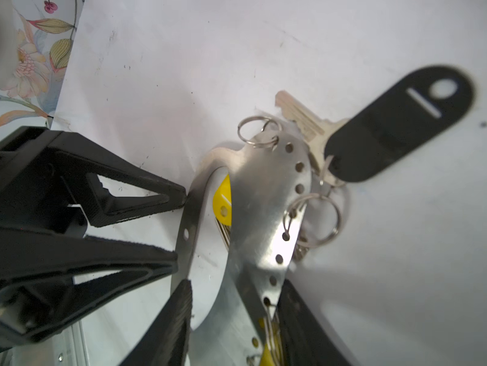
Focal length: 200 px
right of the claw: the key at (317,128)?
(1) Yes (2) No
1
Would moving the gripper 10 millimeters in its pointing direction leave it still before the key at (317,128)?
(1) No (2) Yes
2
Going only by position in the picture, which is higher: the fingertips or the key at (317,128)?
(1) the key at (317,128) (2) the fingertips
1
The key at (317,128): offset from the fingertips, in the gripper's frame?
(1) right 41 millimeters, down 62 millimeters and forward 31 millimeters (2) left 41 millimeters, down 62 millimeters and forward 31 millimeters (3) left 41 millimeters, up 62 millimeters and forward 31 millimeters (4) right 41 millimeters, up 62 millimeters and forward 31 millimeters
4
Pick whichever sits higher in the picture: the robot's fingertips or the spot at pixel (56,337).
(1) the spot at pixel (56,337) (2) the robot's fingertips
2
